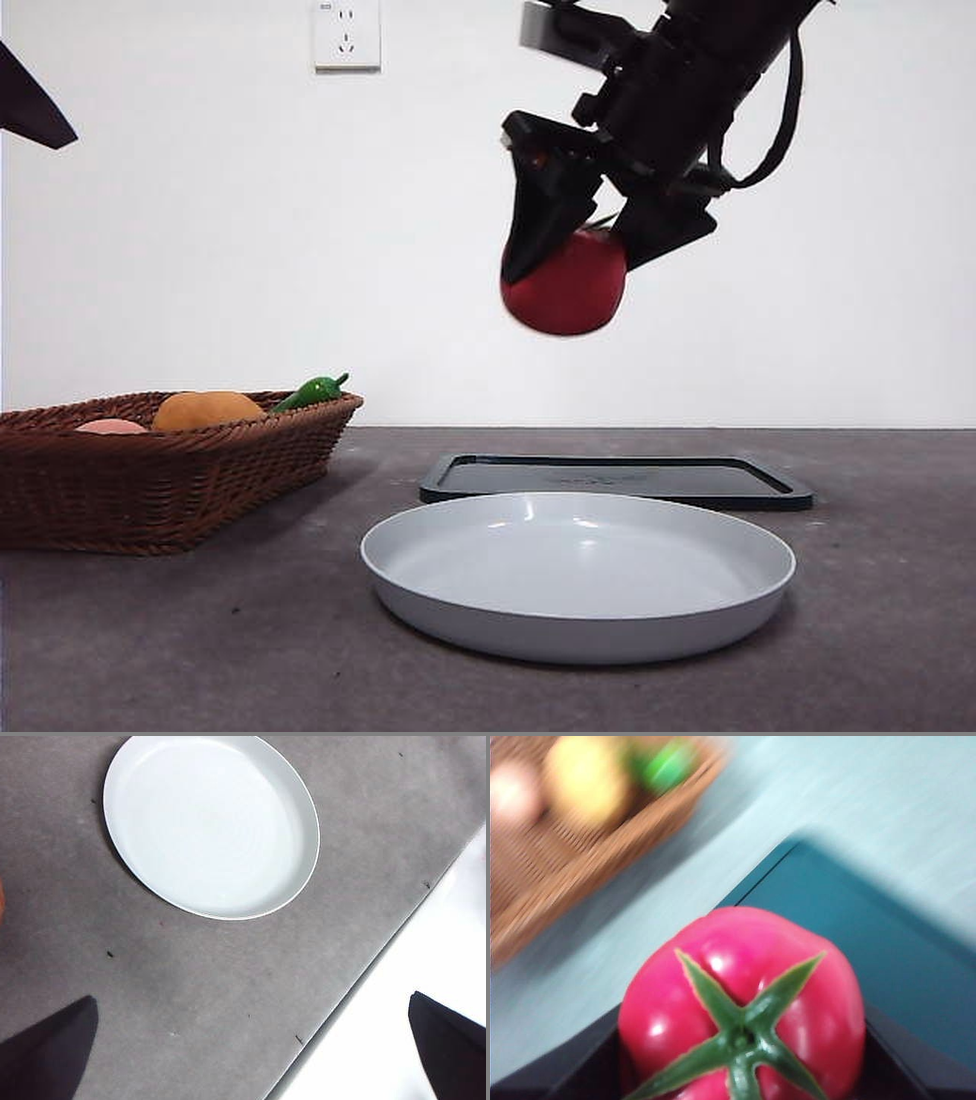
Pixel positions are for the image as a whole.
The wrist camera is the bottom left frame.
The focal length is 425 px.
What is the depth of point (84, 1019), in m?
0.114
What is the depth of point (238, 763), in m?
0.398
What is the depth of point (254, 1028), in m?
0.329
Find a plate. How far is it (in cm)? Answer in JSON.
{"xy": [299, 831], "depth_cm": 39.8}
